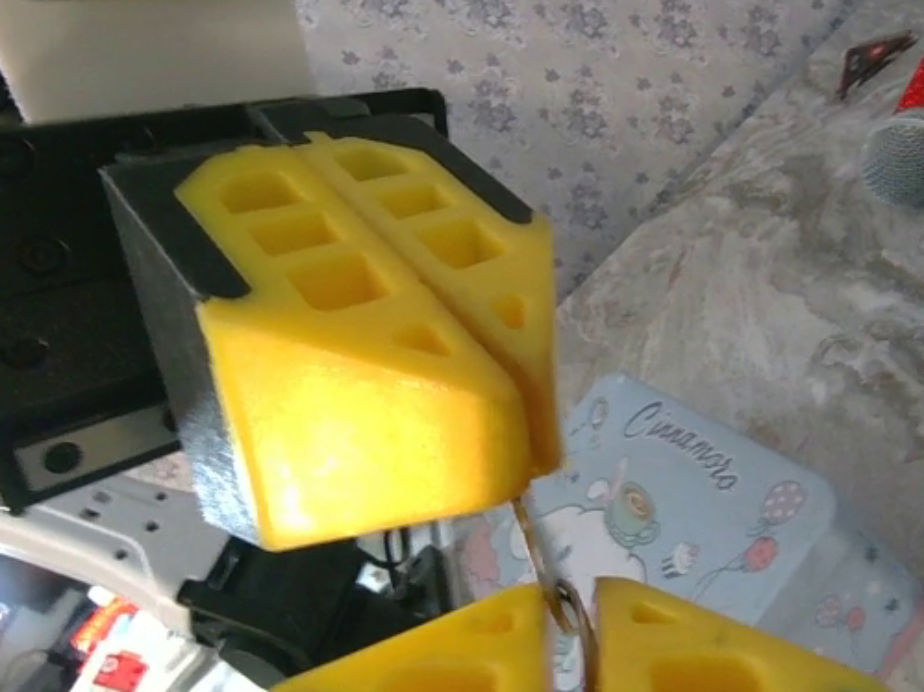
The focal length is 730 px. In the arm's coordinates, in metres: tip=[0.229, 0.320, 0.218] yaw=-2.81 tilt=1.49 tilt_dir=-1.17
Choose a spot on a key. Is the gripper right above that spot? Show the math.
Key: pixel (561, 607)
Going straight down, the gripper lands at: (575, 618)
Error right in the image ≈ 0.003 m
Error up in the image ≈ -0.003 m
Image right, in the arm's axes = (cos(yaw), sin(yaw)) = (cos(-2.81), sin(-2.81)) = (-0.946, -0.326)
Image up, in the arm's axes = (-sin(yaw), cos(yaw)) = (0.326, -0.946)
Move = error right * image right + error up * image up = 0.003 * (-0.946, -0.326) + (-0.003) * (0.326, -0.946) = (-0.004, 0.002) m
Target = tip + move = (0.229, 0.320) + (-0.004, 0.002) = (0.225, 0.322) m
Distance to move = sqrt((-0.004)^2 + 0.002^2) = 0.004 m
Lined up (within 0.02 m)? 0.004 < 0.02, so yes
